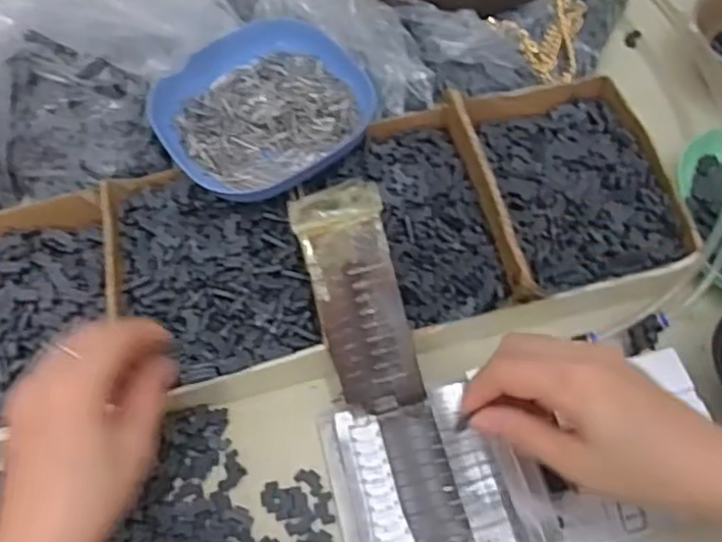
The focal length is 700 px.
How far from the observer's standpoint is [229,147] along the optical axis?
497mm

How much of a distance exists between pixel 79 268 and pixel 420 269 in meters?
0.239

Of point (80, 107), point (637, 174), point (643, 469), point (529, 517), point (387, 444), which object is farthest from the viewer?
point (80, 107)

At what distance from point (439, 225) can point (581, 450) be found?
20.5cm

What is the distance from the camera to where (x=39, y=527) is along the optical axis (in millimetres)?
306

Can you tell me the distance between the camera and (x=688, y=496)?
0.301 metres

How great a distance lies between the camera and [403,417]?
1.398 ft

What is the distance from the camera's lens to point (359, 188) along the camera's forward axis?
1.384 ft

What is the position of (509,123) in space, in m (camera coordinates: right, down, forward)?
(0.111, -0.110, 0.523)

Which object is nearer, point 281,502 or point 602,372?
point 602,372

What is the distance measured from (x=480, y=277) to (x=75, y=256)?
28.5 cm

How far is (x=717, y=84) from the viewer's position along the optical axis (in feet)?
1.601

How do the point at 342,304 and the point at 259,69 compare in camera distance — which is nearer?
the point at 342,304

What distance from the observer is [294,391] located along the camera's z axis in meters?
0.460

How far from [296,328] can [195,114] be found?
18.1cm

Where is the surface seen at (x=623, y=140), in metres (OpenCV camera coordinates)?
(0.188, -0.094, 0.498)

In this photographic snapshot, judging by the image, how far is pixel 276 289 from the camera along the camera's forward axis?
461 mm

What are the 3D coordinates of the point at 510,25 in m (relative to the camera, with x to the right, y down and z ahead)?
(0.116, -0.189, 0.541)

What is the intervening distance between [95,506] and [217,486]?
11.9 centimetres

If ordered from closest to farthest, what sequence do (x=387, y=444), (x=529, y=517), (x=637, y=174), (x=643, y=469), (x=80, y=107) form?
1. (x=643, y=469)
2. (x=529, y=517)
3. (x=387, y=444)
4. (x=637, y=174)
5. (x=80, y=107)

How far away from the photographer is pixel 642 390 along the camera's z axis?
308 millimetres

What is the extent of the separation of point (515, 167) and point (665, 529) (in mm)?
252

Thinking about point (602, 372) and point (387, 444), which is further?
point (387, 444)
